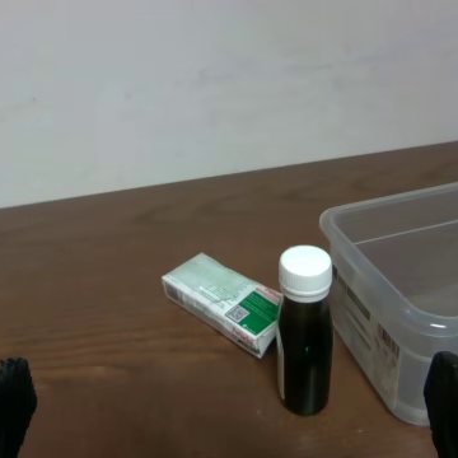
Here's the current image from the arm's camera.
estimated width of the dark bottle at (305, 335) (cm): 3.2
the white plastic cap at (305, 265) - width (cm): 2.8
